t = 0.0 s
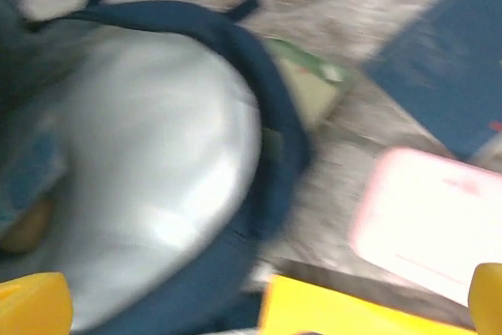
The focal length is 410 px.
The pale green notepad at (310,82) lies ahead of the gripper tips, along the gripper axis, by 0.300 metres.
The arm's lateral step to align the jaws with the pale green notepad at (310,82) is 0.041 metres right.
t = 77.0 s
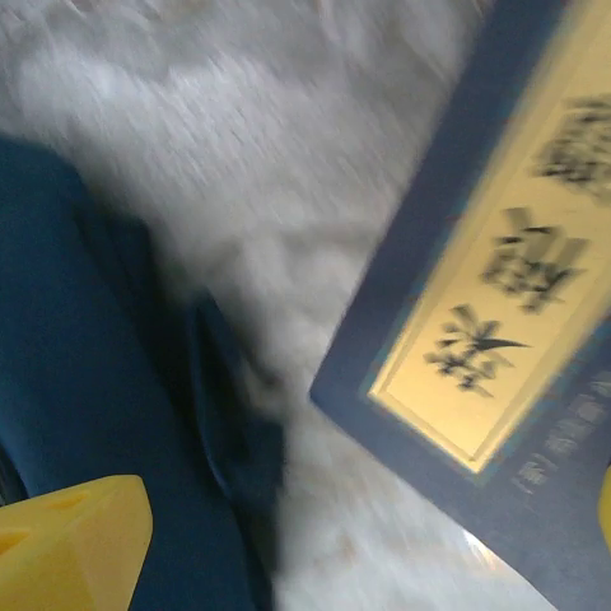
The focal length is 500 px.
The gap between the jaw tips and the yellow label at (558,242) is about 0.058 metres.
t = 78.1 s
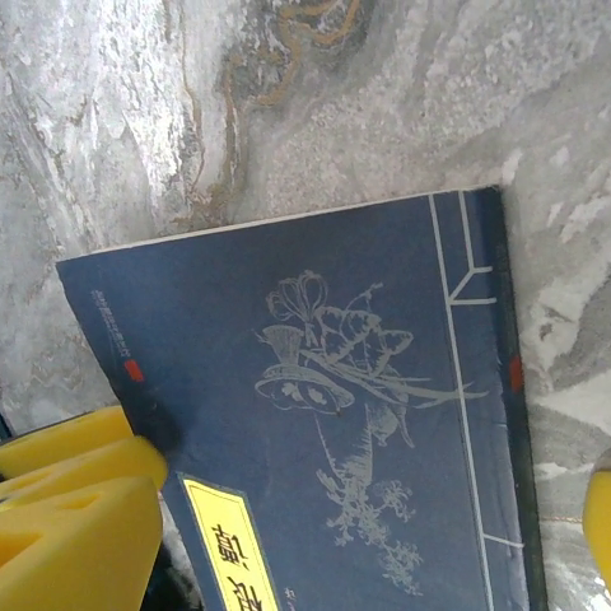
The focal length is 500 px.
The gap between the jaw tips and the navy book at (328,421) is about 0.024 metres.
